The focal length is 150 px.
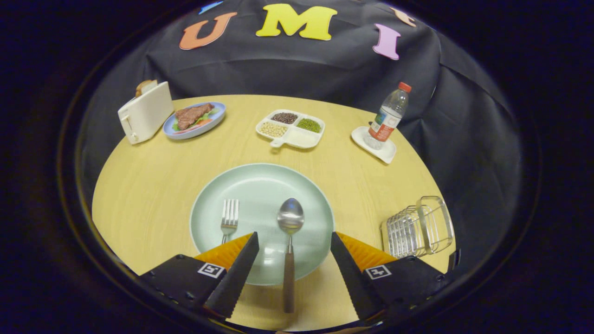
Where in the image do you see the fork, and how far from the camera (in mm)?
[229, 219], 180 mm

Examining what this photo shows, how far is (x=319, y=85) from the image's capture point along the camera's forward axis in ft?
2.092

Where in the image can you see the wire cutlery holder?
[417, 228]

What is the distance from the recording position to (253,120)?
0.388 metres

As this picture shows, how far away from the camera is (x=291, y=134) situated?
0.346 m

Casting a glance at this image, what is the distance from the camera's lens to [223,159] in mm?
265

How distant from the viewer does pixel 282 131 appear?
0.342 m

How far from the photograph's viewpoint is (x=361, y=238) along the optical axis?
7.59 inches

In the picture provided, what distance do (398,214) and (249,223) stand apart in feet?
0.703

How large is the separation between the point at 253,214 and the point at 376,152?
34.5 cm

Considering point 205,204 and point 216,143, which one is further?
point 216,143

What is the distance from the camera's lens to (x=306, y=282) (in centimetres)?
13.5

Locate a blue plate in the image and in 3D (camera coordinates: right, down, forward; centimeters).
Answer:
(195,121), at (-28.4, -15.0, 30.4)

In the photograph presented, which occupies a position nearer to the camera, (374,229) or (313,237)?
(313,237)

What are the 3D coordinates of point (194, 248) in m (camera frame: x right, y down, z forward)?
(-0.145, 0.121, 0.134)

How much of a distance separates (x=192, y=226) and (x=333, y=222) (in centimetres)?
18.7

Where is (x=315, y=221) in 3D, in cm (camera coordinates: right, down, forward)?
(2.0, 8.2, 20.2)

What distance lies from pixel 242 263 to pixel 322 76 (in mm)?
819

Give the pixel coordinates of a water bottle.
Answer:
(389,117)

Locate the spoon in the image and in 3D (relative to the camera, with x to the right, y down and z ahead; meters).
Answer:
(289, 246), at (-0.015, 0.110, 0.168)

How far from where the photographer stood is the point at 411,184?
30.6 centimetres

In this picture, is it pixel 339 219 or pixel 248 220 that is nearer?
pixel 248 220

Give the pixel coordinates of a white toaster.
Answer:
(145, 112)
